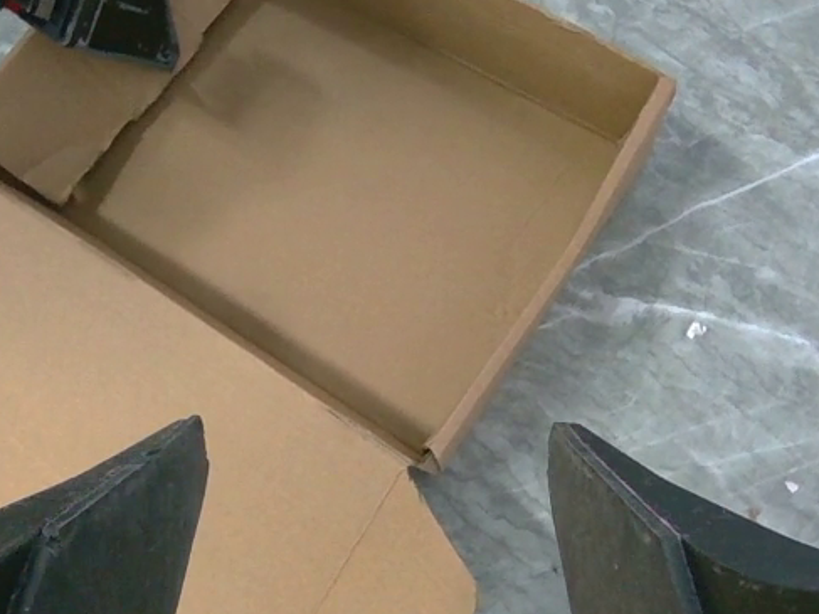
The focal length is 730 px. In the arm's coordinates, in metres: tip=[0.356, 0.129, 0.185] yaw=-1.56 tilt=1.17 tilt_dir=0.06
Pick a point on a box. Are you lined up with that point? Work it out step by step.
Box: pixel (259, 239)
Spot straight below the gripper: (423, 498)
Gap right in the image ≈ -0.085 m
Gap up in the image ≈ 0.131 m
Image right, in the arm's axes = (cos(yaw), sin(yaw)) = (cos(-1.56), sin(-1.56)) = (0.011, -1.000)
Image up, in the arm's axes = (-sin(yaw), cos(yaw)) = (1.000, 0.011)
Move = gap right × image right + gap up × image up = -0.085 × (0.011, -1.000) + 0.131 × (1.000, 0.011) = (0.130, 0.086) m
Target = tip + move = (0.356, 0.129) + (0.130, 0.086) = (0.486, 0.215) m
Distance to move = √(0.130² + 0.086²) = 0.156 m
Lined up (within 0.02 m)? 0.156 ≥ 0.02, so no
